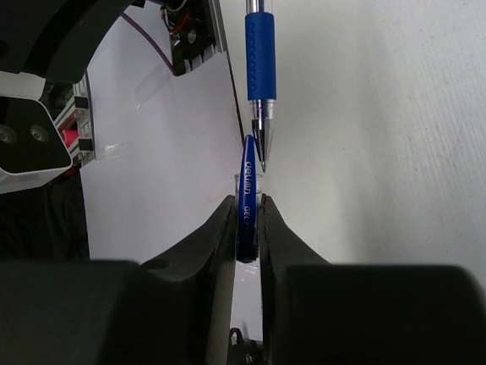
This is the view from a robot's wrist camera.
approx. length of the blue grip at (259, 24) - 2.9cm.
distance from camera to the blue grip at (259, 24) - 11.1cm.
